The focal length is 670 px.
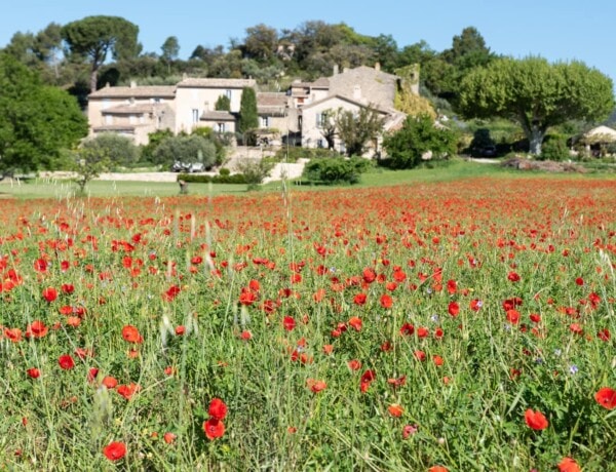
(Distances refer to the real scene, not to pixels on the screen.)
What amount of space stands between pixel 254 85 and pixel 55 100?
20.9m

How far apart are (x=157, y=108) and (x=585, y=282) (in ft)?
240

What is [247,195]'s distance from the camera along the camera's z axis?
2148 cm

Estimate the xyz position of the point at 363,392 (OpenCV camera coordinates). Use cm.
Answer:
(24, 67, 287)

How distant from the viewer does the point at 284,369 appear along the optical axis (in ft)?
10.3

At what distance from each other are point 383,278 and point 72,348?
2.01 meters

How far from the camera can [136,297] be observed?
443cm

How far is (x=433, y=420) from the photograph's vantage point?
2613mm

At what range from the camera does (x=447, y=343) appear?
11.6 ft

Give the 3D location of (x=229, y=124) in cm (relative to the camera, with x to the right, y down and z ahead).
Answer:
(-841, -1193, 7194)

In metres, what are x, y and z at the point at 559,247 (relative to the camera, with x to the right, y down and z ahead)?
(2.58, 0.12, 6.91)

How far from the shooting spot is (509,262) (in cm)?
588

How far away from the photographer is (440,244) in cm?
711

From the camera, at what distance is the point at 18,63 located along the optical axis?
45188 mm

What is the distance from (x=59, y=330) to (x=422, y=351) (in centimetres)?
220

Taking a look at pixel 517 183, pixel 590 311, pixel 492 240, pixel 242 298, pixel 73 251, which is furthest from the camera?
pixel 517 183

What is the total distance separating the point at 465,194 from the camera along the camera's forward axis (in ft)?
67.6

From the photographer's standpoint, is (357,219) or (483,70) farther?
(483,70)

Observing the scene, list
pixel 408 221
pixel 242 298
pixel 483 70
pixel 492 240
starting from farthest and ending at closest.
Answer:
pixel 483 70 → pixel 408 221 → pixel 492 240 → pixel 242 298

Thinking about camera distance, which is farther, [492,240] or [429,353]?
[492,240]

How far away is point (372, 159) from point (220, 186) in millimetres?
15786

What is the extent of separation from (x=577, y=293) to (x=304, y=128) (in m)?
61.9

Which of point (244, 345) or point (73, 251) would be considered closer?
point (244, 345)
